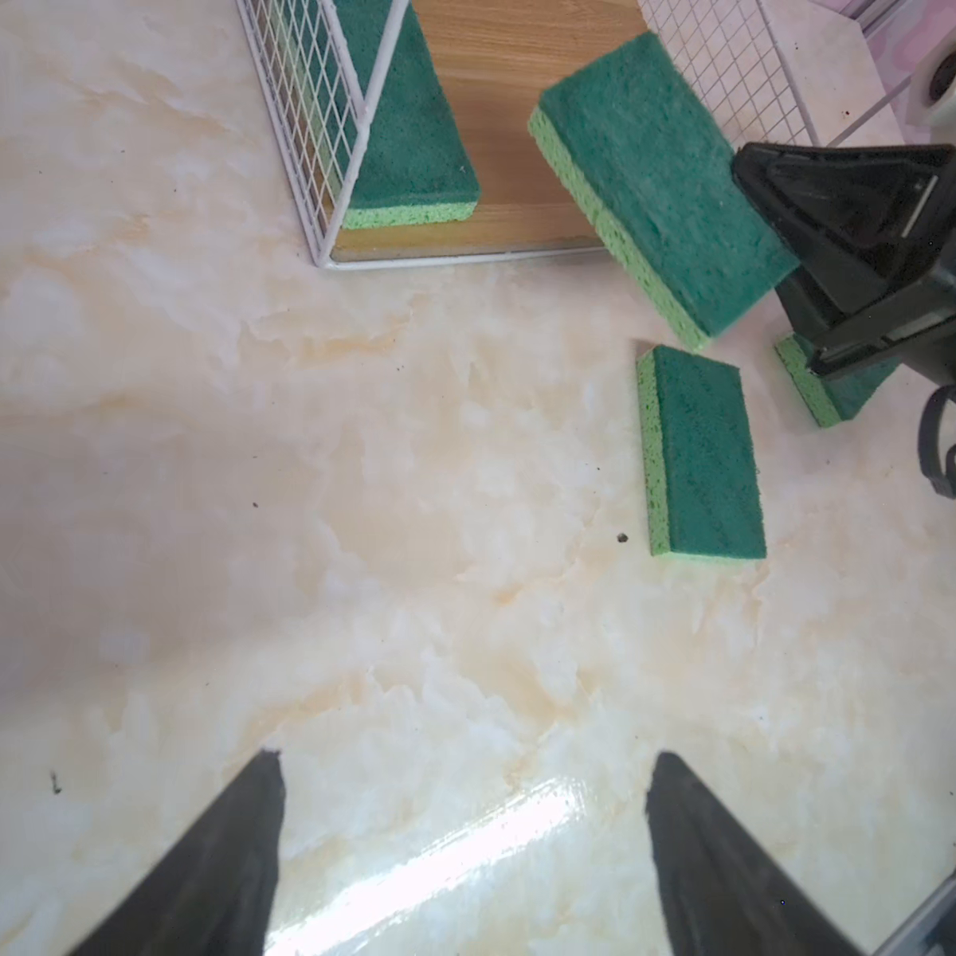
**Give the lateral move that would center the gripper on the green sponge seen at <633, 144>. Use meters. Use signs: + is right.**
0.077

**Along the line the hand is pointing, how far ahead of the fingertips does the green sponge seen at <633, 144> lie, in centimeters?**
20.2

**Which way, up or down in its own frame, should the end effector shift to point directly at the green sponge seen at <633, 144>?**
up

